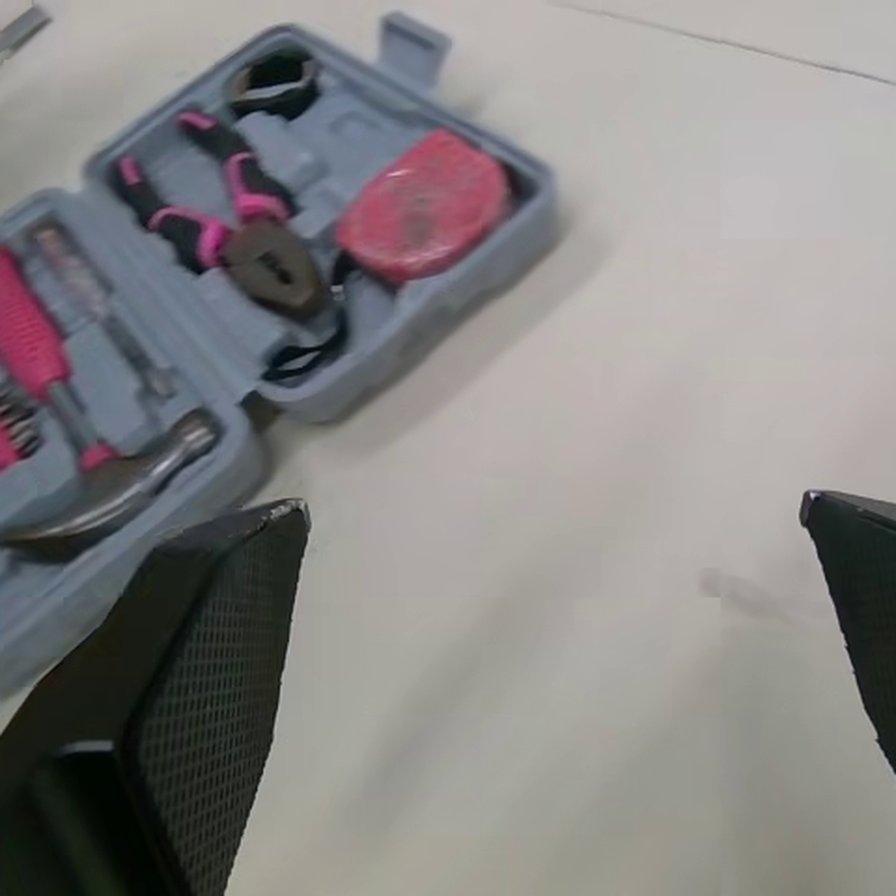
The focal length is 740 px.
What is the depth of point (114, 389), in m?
0.242
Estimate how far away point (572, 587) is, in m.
0.182
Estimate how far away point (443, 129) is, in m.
0.269
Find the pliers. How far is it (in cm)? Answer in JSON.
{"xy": [264, 256], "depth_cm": 25.5}
